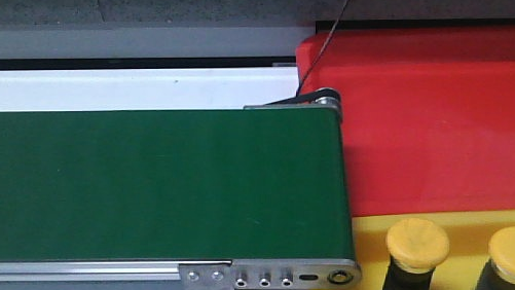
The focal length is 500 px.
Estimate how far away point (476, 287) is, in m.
0.342
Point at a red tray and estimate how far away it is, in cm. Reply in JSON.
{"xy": [478, 118], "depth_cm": 49.5}
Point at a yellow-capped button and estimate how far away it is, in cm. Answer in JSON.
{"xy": [418, 243], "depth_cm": 30.8}
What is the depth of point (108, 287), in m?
0.387
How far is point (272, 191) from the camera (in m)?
0.350
